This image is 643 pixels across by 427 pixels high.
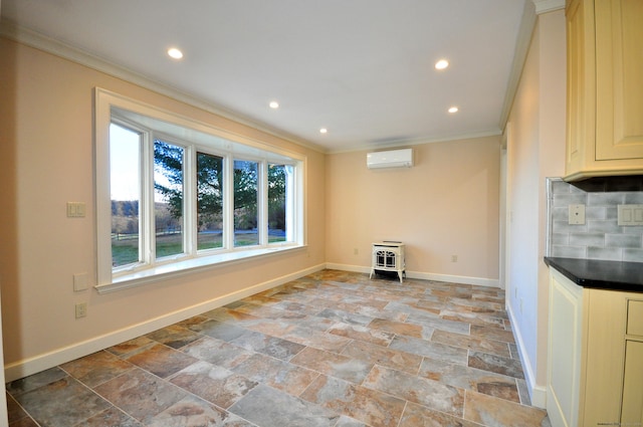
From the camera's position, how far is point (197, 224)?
3.69 meters

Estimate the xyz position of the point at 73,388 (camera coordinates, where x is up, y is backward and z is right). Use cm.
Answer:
(-117, -182, -166)

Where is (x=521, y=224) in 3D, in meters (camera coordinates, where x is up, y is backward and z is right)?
(-0.09, -2.28, 1.68)

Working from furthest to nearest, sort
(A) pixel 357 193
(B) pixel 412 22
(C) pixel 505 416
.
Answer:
(A) pixel 357 193 > (B) pixel 412 22 > (C) pixel 505 416

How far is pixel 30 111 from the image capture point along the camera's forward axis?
1.96 meters

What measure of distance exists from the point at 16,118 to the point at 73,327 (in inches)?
63.3

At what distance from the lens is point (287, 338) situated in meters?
2.56

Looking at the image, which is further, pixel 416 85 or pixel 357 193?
pixel 357 193

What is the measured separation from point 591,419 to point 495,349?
1293mm

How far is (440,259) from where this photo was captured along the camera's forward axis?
4.63 metres

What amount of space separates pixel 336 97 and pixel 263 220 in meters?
2.44

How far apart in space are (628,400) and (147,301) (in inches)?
131

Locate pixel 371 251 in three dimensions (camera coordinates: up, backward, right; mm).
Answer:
(-742, -5270, 966)

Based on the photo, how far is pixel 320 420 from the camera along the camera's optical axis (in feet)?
5.03

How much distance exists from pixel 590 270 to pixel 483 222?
3.28m

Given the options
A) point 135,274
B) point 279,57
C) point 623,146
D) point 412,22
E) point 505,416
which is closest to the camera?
point 623,146

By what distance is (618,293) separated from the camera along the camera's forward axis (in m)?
1.08

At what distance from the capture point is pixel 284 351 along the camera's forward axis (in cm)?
232

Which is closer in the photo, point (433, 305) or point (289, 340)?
point (289, 340)

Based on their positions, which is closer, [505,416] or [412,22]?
[505,416]

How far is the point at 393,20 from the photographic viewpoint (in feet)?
5.99

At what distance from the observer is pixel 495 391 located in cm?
178

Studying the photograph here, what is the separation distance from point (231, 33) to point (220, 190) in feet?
7.91
